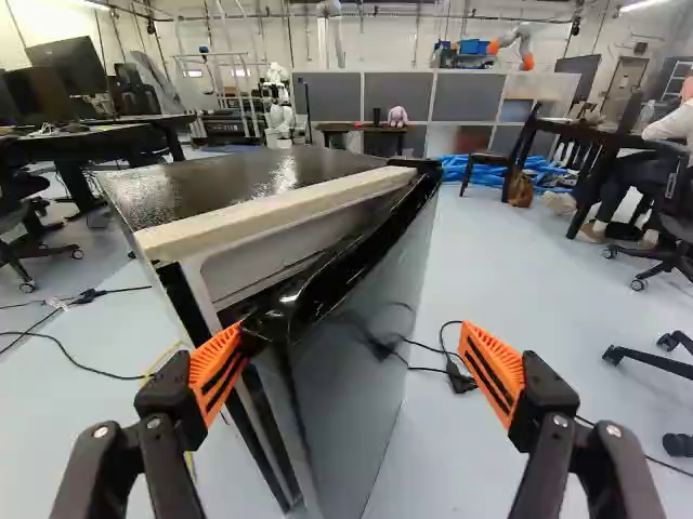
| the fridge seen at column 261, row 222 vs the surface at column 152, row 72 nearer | the fridge seen at column 261, row 222 |
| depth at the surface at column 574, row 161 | 12 ft |
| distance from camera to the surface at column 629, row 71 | 18 ft |
